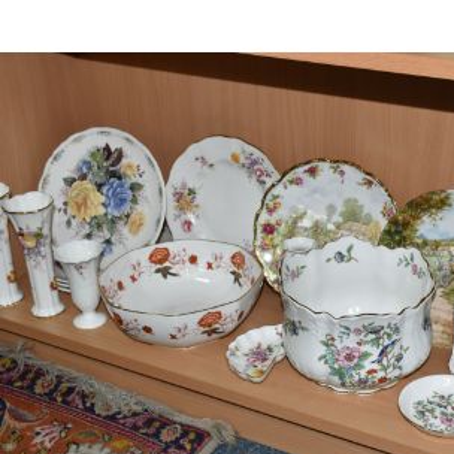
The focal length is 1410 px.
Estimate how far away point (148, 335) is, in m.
1.924
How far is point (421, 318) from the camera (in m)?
1.816
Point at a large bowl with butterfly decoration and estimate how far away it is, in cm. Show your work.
Position in the image: (181, 291)
Edges: (103, 299), (262, 283)
Size in the image = √((262 - 103)² + (299 - 283)²) = 160 px
Actual size ≈ 22.5 cm
Depth = focal length × actual size / size in the image = 1410 × 22.5 / 160 = 198.3 cm
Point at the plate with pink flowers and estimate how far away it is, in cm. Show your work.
Position in the image: (105, 191)
Edges: (67, 138), (142, 245)
Size in the image = √((142 - 67)² + (245 - 138)²) = 131 px
Actual size ≈ 19.4 cm
Depth = focal length × actual size / size in the image = 1410 × 19.4 / 131 = 208.8 cm
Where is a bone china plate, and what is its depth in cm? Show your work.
Position in the image: (320, 209)
Edges: (256, 233), (383, 185)
Size in the image = √((383 - 256)² + (233 - 185)²) = 136 px
Actual size ≈ 19.1 cm
Depth = focal length × actual size / size in the image = 1410 × 19.1 / 136 = 198.0 cm
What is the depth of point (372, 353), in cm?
179.5
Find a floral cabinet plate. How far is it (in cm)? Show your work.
Position in the image: (444, 244)
Edges: (438, 345), (447, 190)
Size in the image = √((447 - 438)² + (345 - 190)²) = 155 px
Actual size ≈ 21.1 cm
Depth = focal length × actual size / size in the image = 1410 × 21.1 / 155 = 191.9 cm
